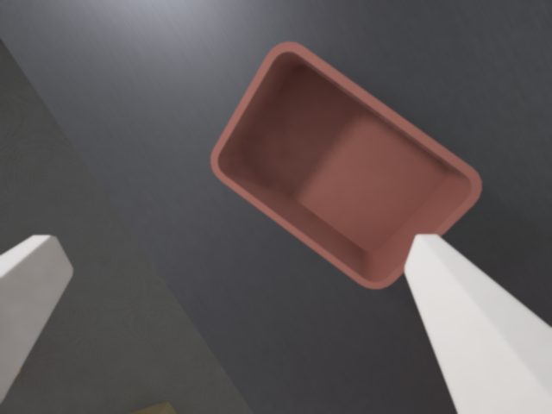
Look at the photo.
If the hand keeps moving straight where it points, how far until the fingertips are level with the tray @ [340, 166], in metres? 0.132 metres from the fingertips.
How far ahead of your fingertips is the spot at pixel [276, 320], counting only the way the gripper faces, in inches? 3.9 inches in the pointing direction.
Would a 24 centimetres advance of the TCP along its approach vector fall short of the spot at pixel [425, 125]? Nope
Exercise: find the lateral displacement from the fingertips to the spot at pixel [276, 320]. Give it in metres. Estimate: 0.013 metres right.
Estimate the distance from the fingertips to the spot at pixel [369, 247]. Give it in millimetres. About 166 millimetres straight-line.
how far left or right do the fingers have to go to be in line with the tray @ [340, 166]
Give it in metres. From here, 0.060 metres right.
